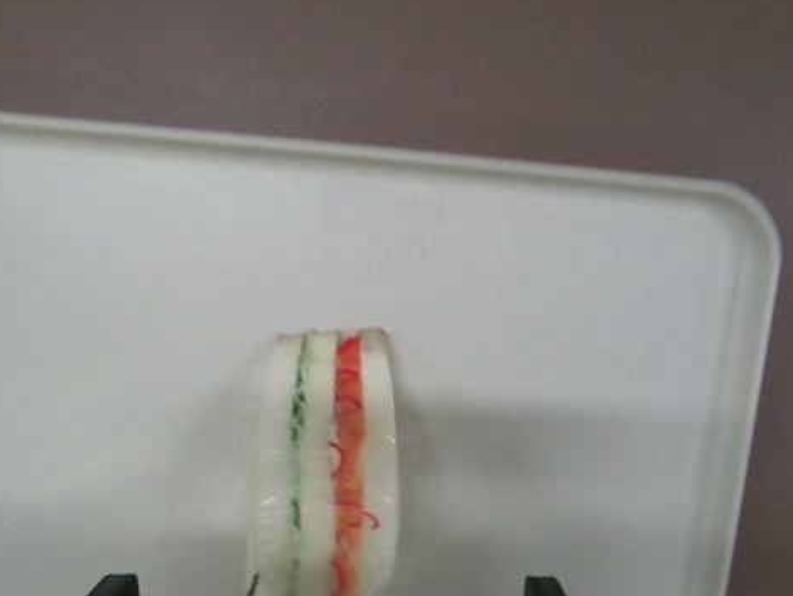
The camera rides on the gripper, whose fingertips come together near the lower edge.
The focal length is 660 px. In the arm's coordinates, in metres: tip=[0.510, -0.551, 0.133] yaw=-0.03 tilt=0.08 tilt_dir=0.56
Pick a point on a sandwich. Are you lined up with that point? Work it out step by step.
Sandwich: pixel (323, 546)
Spot straight below the gripper: (337, 494)
Gap right in the picture ≈ -0.006 m
Gap up in the picture ≈ -0.016 m
Picture right, in the arm's axes = (cos(yaw), sin(yaw)) = (cos(-0.03), sin(-0.03)) = (1.000, -0.030)
Picture up, in the arm's axes = (-sin(yaw), cos(yaw)) = (0.030, 1.000)
Move = gap right · picture right + gap up · picture up = -0.006 · (1.000, -0.030) + (-0.016) · (0.030, 1.000) = (-0.006, -0.016) m
Target = tip + move = (0.510, -0.551) + (-0.006, -0.016) = (0.504, -0.567) m
Length of the move = √((-0.006)² + (-0.016)²) = 0.017 m
Lined up (within 0.02 m)? 0.017 < 0.02, so yes
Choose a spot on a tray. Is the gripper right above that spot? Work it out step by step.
Tray: pixel (43, 336)
Spot straight below the gripper: (337, 494)
Gap right in the picture ≈ -0.122 m
Gap up in the picture ≈ 0.057 m
Picture right, in the arm's axes = (cos(yaw), sin(yaw)) = (cos(-0.03), sin(-0.03)) = (1.000, -0.030)
Picture up, in the arm's axes = (-sin(yaw), cos(yaw)) = (0.030, 1.000)
Move = gap right · picture right + gap up · picture up = -0.122 · (1.000, -0.030) + 0.057 · (0.030, 1.000) = (-0.120, 0.061) m
Target = tip + move = (0.510, -0.551) + (-0.120, 0.061) = (0.390, -0.490) m
Length of the move = √((-0.120)² + 0.061²) = 0.135 m
Lined up (within 0.02 m)? 0.135 ≥ 0.02, so no
